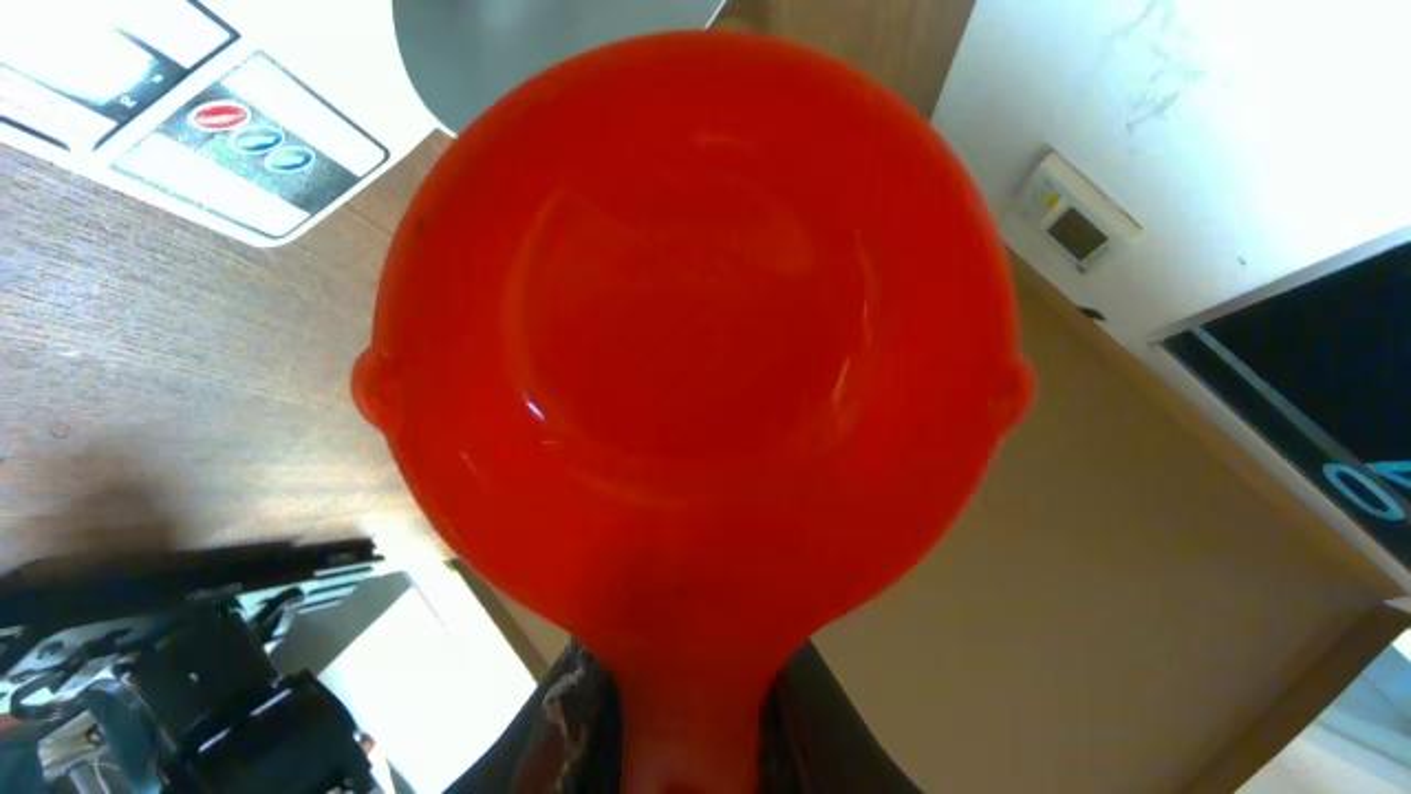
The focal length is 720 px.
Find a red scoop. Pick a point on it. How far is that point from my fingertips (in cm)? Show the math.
Where the fingertips would meet: at (700, 651), depth ≈ 9.5 cm
Red scoop: at (693, 387), depth ≈ 8.6 cm
Ahead = object depth - fingertip depth = 8.6 - 9.5 = -0.9 cm
Right of the fingertips ≈ -0.1 cm
Down from the fingertips ≈ -3.5 cm
Total distance = √(ahead² + right² + down²) = √((-0.9)² + (-0.1)² + (-3.5)²) = 3.6 cm
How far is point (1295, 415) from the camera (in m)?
0.766
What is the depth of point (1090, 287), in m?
0.818
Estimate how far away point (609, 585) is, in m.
0.083
